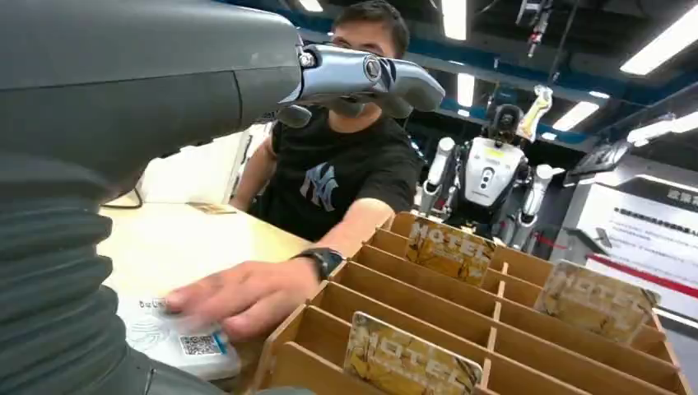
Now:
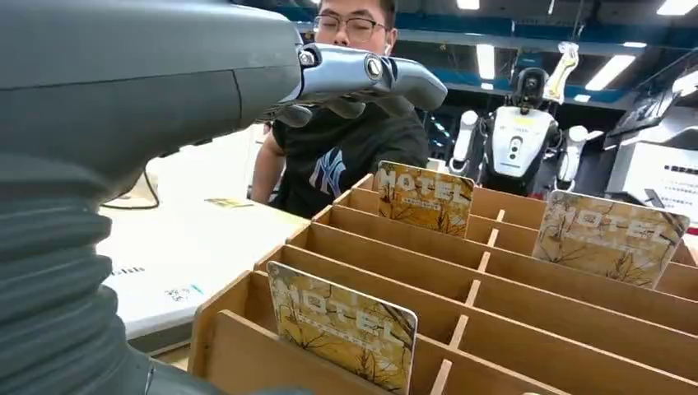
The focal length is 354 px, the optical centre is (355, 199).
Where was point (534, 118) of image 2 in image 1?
[506, 151]
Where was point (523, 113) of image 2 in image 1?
[497, 145]
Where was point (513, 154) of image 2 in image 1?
[484, 183]
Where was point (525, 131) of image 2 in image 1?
[497, 163]
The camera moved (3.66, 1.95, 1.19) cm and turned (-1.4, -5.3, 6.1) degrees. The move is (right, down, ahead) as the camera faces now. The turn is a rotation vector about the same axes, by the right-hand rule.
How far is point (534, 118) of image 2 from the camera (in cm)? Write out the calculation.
Match in image 1: (506, 151)
Lens distortion: small
Without the rotation = (506, 151) rotated by (1.4, 5.3, -6.1) degrees = (540, 121)
Shift in x = 540 − 534 = 6 px, too small to triangulate
Estimated depth ≈ 163.0 cm
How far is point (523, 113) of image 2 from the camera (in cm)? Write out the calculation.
Match in image 1: (497, 145)
Lens distortion: small
Without the rotation = (497, 145) rotated by (1.4, 5.3, -6.1) degrees = (530, 116)
Shift in x = 530 − 523 = 7 px, too small to triangulate
Estimated depth ≈ 163.6 cm
